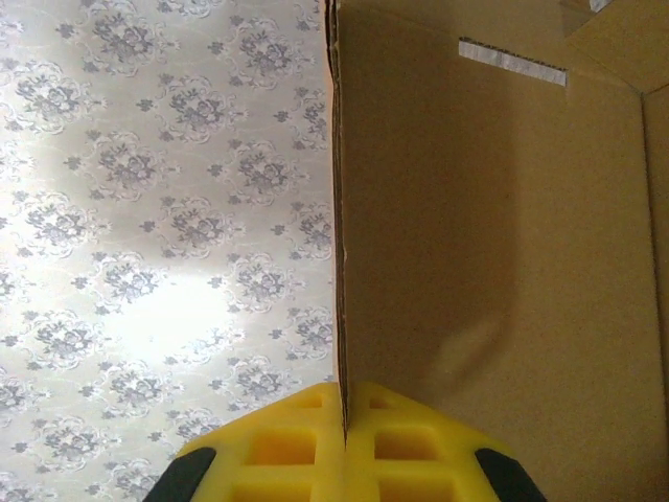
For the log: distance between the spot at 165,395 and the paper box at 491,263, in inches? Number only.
15.9
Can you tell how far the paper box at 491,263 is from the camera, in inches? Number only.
6.5
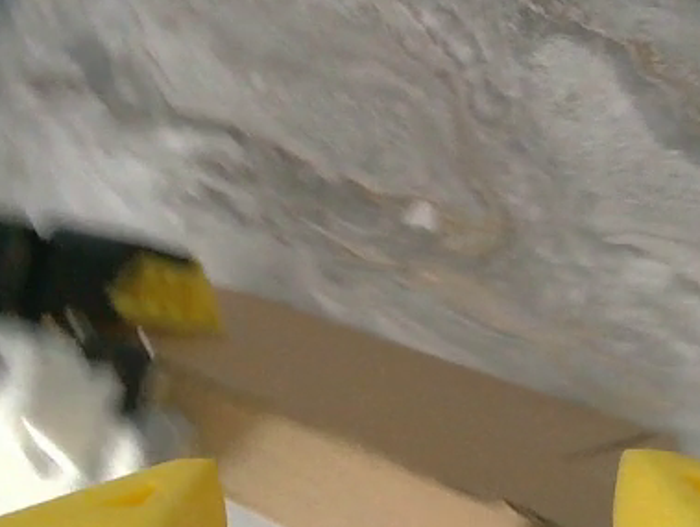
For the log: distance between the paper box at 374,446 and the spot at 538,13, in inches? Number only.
11.8
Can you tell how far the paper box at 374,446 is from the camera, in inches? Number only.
8.7
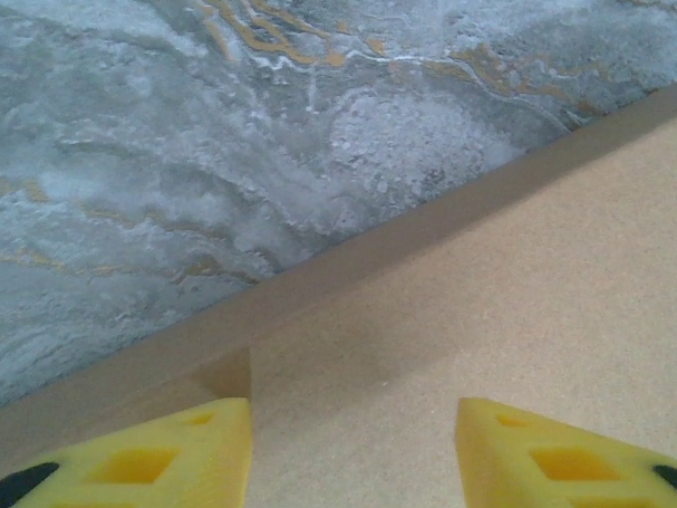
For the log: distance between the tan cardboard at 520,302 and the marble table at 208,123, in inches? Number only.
4.1
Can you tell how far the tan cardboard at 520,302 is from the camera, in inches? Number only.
4.6
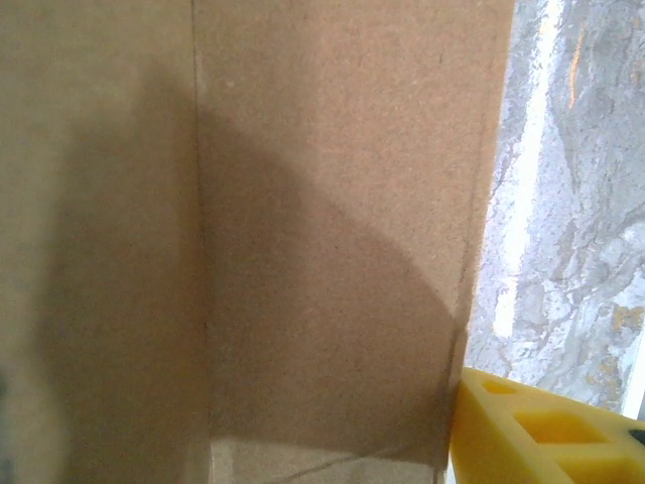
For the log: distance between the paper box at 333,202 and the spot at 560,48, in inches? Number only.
8.0
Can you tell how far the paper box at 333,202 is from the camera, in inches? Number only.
2.6
